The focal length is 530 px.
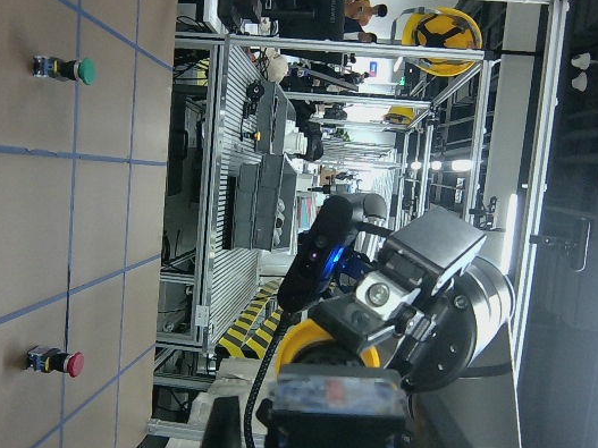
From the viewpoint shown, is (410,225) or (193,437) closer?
(410,225)

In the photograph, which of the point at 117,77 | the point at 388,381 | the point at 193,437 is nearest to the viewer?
the point at 388,381

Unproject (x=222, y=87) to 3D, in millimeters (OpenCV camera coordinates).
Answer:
(-276, -495, 1915)

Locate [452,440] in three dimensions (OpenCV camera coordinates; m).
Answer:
(0.035, 0.049, 0.119)

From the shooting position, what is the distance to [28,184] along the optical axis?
0.768m

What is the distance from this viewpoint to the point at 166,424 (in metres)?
1.427

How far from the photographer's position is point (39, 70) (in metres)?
0.761

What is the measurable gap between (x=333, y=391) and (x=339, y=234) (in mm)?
203

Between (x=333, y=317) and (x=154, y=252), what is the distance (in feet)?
3.949

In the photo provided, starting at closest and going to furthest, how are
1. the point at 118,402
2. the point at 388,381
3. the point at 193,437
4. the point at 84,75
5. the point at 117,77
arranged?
the point at 388,381 < the point at 84,75 < the point at 117,77 < the point at 118,402 < the point at 193,437

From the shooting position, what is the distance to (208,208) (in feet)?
6.330

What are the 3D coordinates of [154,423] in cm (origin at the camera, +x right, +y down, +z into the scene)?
(-39.3, 54.6, 141.9)

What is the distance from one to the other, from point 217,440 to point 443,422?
5.5 cm

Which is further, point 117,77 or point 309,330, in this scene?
point 117,77

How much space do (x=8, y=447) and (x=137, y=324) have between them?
0.503m

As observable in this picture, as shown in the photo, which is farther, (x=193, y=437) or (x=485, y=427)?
(x=193, y=437)

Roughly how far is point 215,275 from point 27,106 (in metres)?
1.377

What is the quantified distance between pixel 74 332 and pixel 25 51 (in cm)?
49.0

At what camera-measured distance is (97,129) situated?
965mm

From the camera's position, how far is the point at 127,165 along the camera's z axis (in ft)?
3.658

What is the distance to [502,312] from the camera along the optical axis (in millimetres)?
391

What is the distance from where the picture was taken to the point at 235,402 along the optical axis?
14.9cm

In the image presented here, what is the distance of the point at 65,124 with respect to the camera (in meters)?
0.851
